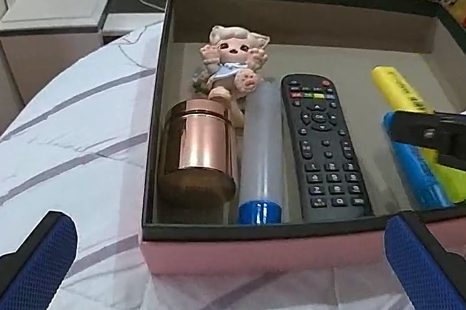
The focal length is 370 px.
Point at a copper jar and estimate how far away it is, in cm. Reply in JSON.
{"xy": [197, 171], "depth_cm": 19.7}
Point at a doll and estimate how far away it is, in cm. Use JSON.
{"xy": [234, 56], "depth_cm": 26.8}
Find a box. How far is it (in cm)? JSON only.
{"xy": [328, 31], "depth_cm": 35.4}
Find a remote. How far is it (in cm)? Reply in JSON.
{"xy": [328, 171], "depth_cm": 23.1}
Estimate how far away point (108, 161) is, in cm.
24.5
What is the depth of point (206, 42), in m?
0.34
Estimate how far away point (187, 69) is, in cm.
31.3
